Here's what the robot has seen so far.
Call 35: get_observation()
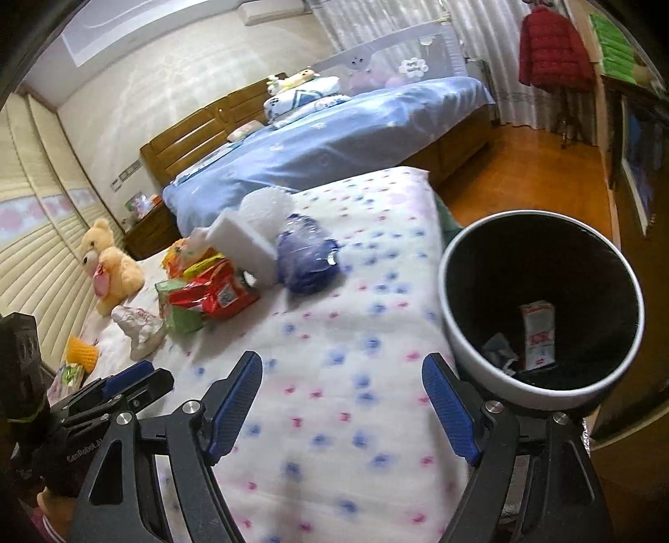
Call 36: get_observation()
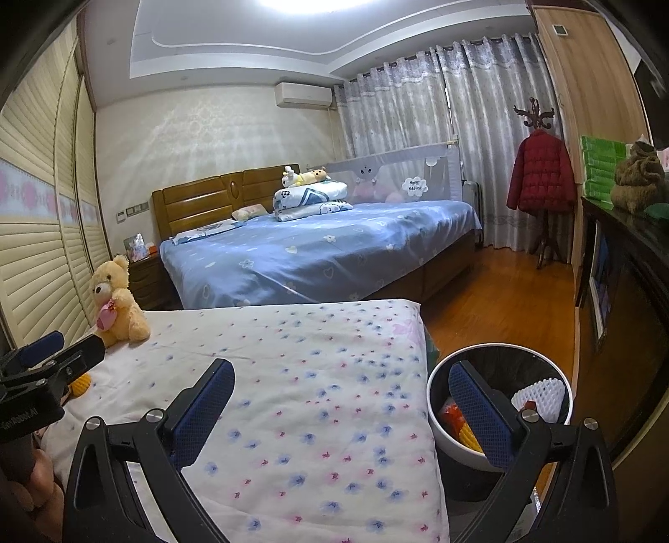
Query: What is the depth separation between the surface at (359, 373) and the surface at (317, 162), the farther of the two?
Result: 2.777 m
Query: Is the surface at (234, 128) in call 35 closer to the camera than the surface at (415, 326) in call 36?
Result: no
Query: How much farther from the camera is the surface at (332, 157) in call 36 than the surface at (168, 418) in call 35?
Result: 3.150 m
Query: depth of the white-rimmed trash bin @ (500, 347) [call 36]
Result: 0.321 m
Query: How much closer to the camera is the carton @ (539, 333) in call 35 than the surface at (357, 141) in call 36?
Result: 2.704 m
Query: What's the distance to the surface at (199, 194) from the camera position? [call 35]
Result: 0.591 m
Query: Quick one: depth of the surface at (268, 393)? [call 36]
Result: 0.291 m
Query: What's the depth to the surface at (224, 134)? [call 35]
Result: 2.015 m
